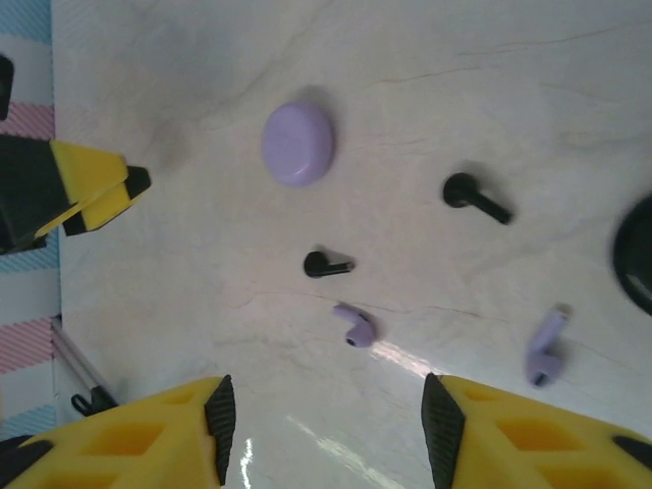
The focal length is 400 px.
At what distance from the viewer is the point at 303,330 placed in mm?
266

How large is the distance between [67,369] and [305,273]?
0.59m

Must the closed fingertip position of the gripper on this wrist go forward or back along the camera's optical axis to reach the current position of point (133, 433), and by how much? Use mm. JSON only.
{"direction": "back", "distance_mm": 23}

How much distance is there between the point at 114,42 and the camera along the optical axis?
41.3 cm

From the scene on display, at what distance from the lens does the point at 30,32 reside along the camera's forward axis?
1.869 feet

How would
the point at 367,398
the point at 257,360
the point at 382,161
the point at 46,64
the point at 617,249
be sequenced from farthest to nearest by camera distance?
the point at 46,64, the point at 257,360, the point at 367,398, the point at 382,161, the point at 617,249

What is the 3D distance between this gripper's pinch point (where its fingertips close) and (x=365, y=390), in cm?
15.3

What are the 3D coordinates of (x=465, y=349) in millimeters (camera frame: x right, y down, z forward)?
(69, 50, 191)

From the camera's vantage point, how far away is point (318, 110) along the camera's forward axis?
22.4 cm

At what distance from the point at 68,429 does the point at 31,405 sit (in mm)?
821

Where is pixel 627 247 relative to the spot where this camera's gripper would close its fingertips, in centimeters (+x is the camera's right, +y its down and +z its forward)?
(10.1, -3.5, 4.0)

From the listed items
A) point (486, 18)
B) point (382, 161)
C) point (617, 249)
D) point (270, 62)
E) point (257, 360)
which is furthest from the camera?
point (257, 360)

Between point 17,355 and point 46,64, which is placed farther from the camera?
point 17,355

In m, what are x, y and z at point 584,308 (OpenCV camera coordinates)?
(0.104, 0.025, 0.156)

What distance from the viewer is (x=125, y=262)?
0.45m

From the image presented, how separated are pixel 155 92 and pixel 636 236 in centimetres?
37.5

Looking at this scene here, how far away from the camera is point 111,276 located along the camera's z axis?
18.91 inches

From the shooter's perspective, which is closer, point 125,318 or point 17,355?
point 125,318

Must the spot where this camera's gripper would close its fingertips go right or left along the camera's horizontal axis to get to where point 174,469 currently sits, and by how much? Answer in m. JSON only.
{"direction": "left", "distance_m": 0.023}

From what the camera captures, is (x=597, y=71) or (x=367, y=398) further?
(x=367, y=398)

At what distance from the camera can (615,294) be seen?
0.489 ft

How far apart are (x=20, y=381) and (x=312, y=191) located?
71.2 cm

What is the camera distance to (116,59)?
1.356 feet

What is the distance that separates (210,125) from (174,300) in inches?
6.68

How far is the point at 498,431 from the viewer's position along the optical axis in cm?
6.4

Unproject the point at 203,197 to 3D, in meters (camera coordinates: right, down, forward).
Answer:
(-0.097, -0.040, 0.330)

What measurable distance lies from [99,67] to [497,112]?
0.45 m
